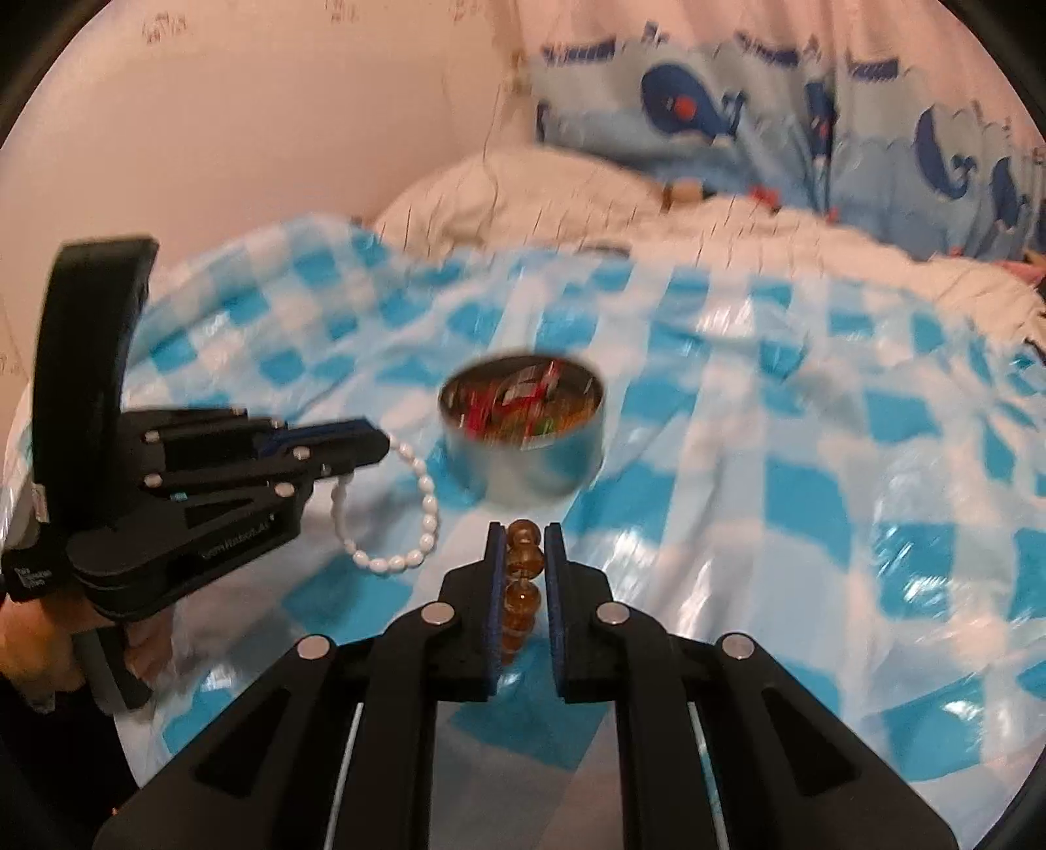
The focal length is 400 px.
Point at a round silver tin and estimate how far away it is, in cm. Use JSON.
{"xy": [527, 458], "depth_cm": 20.1}
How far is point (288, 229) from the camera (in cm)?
39.1
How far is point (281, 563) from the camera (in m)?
0.20
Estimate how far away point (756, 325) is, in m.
0.33
